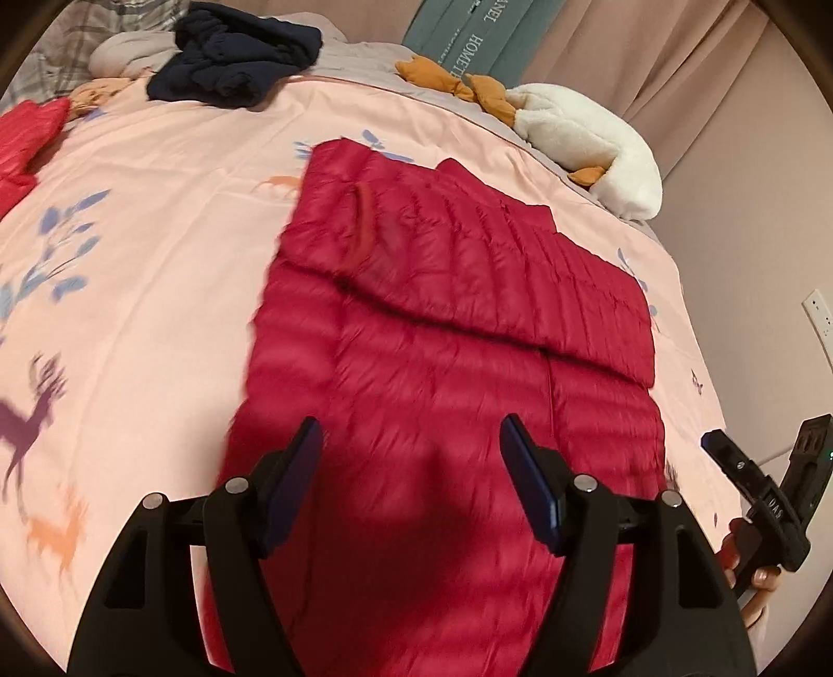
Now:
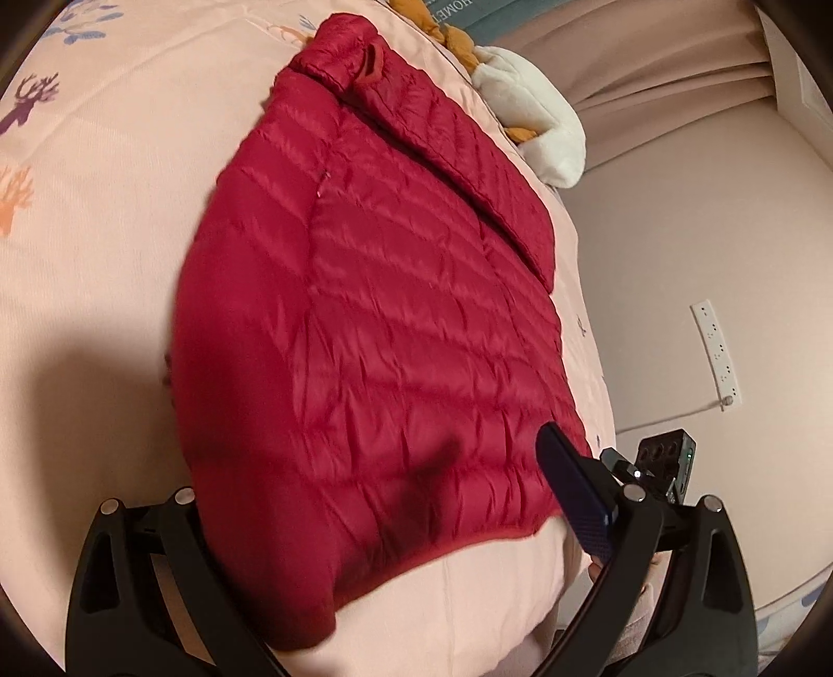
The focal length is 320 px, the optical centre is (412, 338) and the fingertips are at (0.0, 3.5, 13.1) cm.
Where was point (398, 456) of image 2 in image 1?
out of view
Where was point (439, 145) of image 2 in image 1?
[471, 304]
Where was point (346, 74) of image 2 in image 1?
[336, 250]
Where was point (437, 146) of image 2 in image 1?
[467, 307]
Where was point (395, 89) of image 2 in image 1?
[395, 251]
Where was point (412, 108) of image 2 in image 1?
[425, 266]
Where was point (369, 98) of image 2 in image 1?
[363, 285]
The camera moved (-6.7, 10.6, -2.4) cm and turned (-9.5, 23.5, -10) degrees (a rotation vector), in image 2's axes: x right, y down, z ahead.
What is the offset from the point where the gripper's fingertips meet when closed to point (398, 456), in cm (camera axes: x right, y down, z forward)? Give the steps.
Same point in image 1: out of view, so can't triangulate
Depth by eye: about 11.9 cm
Right of the camera: about -0.6 cm
Down from the camera: about 4.6 cm
From the fingertips = (right, down, depth) - fingertips = (-0.6, 4.6, 11.9) - (0.0, 3.5, 13.1) = (-0.6, 1.1, -1.2) cm
Is that point where the fingertips would close? yes
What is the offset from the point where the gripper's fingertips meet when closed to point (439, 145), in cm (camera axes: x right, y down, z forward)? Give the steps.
Same point in image 1: (471, 304)
Lens distortion: too large to triangulate
Depth by eye: about 24.3 cm
Right of the camera: about 2.4 cm
Down from the camera: about -16.8 cm
From the fingertips = (right, down, depth) - fingertips = (2.4, -16.8, 24.3) - (0.0, 3.5, 13.1) = (2.4, -20.3, 11.2) cm
Is that point where the fingertips would close? no
